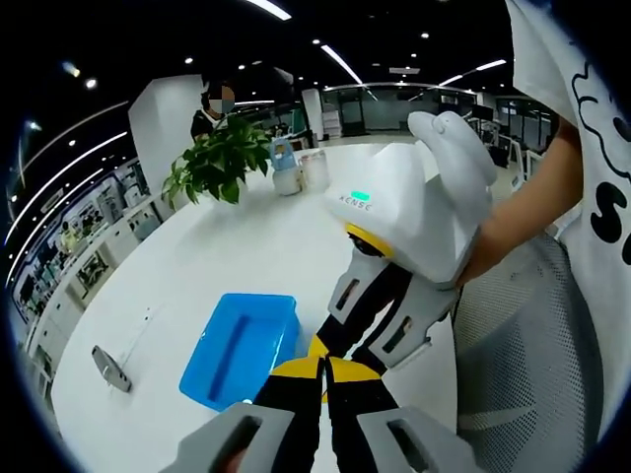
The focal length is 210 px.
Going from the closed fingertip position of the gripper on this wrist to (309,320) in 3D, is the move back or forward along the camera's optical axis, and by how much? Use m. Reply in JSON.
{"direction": "forward", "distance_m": 0.177}

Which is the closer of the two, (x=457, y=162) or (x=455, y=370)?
(x=457, y=162)

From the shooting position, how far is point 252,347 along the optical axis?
0.866 ft

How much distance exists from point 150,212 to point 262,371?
3.806 meters

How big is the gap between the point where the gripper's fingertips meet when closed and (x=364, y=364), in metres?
0.032

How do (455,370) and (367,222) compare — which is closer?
(367,222)

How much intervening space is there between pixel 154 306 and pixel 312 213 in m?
0.485

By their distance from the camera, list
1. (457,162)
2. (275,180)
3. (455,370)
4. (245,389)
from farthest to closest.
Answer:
1. (275,180)
2. (245,389)
3. (455,370)
4. (457,162)

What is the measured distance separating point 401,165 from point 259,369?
276mm

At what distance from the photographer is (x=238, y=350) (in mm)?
260

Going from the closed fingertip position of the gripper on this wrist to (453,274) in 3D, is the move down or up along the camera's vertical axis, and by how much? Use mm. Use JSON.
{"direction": "up", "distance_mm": 49}

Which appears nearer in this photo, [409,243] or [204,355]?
[409,243]

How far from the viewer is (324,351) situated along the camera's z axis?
147mm

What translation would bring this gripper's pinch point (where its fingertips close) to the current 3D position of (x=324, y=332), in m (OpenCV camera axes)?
(-0.004, 0.004, 0.038)

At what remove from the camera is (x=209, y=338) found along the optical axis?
235mm

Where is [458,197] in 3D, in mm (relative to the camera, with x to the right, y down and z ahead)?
(52, -21, 66)

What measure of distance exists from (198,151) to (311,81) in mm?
5534

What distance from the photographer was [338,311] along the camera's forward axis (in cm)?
15.1

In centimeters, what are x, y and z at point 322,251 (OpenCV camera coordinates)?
(-0.4, -0.2, 41.8)

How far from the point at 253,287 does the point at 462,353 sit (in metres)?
0.359

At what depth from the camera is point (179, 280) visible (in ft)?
1.376

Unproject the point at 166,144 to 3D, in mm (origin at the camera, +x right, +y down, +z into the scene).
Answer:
(-2144, -1463, 1880)

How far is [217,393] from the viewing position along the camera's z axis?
20.3cm

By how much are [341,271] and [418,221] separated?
297 mm

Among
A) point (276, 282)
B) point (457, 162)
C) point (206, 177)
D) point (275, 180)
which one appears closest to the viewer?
point (457, 162)

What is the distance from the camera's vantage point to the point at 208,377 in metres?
0.208

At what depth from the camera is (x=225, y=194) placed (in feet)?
1.768
